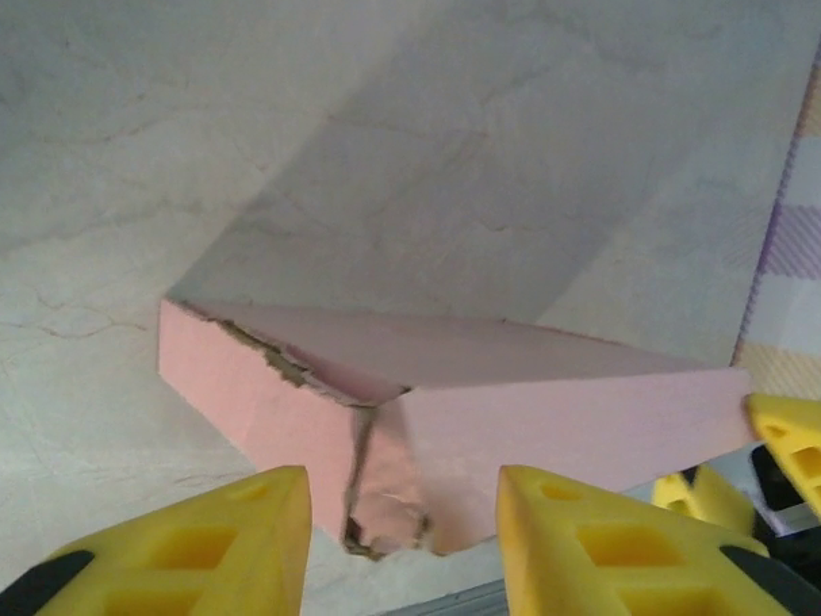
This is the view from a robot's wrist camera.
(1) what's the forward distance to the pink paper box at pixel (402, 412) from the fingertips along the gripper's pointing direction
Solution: 0.012 m
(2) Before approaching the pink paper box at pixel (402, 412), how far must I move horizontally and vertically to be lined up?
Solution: left by 0.000 m, up by 0.008 m
